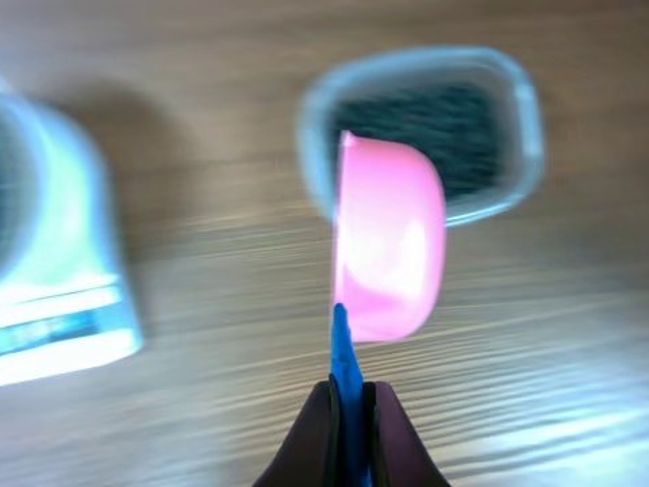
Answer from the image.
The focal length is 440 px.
- How far into the scene is the spot at pixel [172, 386], counting from the camera in mm? Roughly is fine. Format: JSON
- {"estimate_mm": 381}
- How far into the scene is the spot at pixel [465, 443], counting from the camera in mm? Roughly is fine. Format: JSON
- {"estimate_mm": 389}
- How far into the scene is the spot at pixel [161, 187], counting from the camera in mm? Roughly is fine. Format: JSON
- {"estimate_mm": 369}
- How far into the scene is the spot at pixel [218, 33], counting from the camera in mm? Roughly is fine. Format: JSON
- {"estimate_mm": 360}
